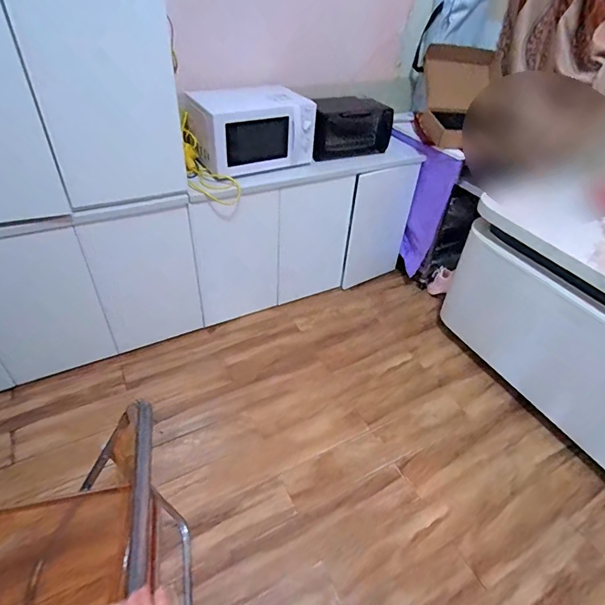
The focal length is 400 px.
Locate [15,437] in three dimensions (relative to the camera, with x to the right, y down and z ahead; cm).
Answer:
(-101.7, 47.7, 143.4)

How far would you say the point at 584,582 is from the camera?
122.9 centimetres

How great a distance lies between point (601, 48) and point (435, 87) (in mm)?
634

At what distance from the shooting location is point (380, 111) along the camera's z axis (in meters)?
1.762

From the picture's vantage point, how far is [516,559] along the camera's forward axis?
126.2 centimetres

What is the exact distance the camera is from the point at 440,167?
1.843 metres

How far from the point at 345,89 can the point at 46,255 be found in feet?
5.492

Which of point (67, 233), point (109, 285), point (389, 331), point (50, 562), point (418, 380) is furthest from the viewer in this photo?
point (389, 331)

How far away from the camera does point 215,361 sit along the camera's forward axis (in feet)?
5.846

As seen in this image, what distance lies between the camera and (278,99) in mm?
1536

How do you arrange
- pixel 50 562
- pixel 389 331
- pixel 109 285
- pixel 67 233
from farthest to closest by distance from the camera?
1. pixel 389 331
2. pixel 109 285
3. pixel 67 233
4. pixel 50 562

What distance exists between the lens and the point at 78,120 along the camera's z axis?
1.336 m

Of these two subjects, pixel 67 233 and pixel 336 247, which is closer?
pixel 67 233

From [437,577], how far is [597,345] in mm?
933

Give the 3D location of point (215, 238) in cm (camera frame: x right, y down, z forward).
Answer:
(-36.0, -26.5, 167.2)

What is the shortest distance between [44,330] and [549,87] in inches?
89.87

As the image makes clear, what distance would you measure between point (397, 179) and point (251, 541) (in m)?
1.622

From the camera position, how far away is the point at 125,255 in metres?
1.527

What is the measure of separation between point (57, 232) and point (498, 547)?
1.749m

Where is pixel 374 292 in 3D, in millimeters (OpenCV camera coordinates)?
(399, -54, 2240)

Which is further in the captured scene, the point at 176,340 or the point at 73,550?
the point at 176,340

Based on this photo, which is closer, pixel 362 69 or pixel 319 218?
pixel 319 218

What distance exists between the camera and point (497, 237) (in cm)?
171.2
